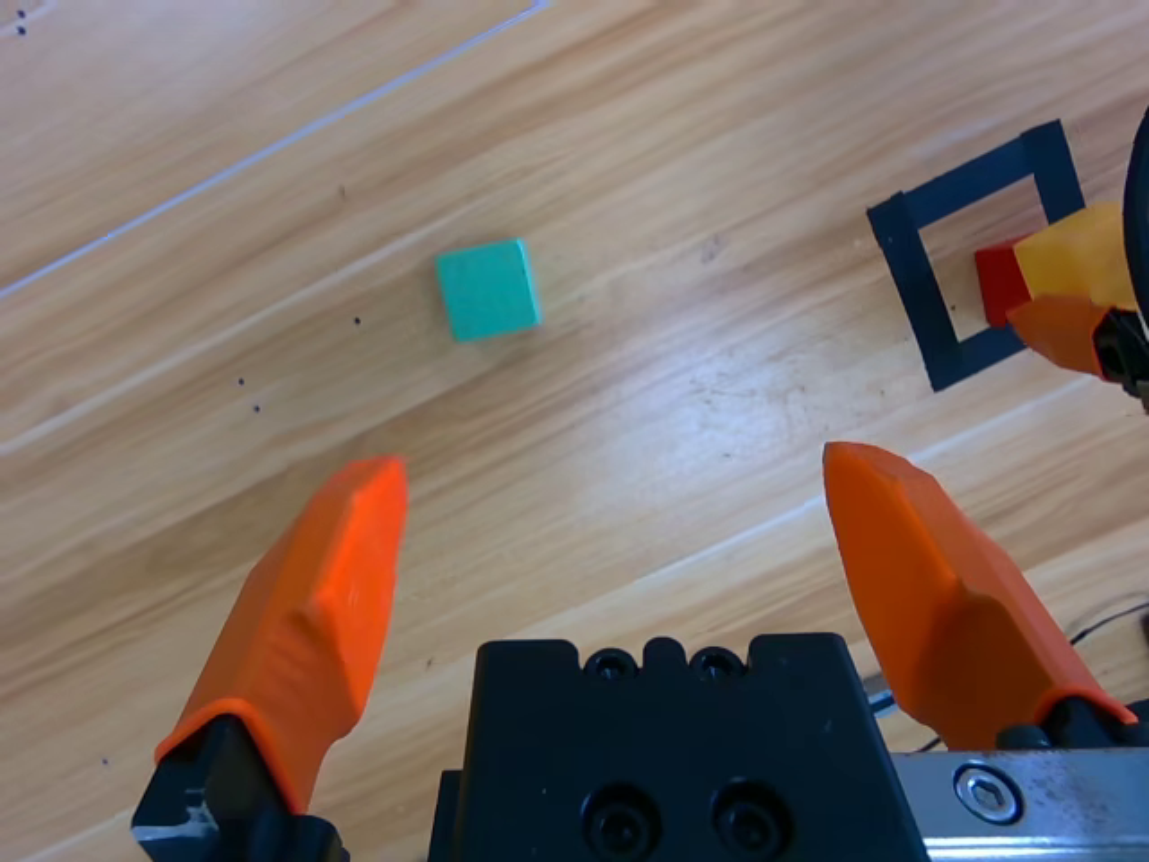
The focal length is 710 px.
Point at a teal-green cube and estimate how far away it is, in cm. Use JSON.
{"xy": [485, 279], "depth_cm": 31.6}
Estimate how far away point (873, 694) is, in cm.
40.2
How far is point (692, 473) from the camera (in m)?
0.379
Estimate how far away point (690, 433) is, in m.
0.374
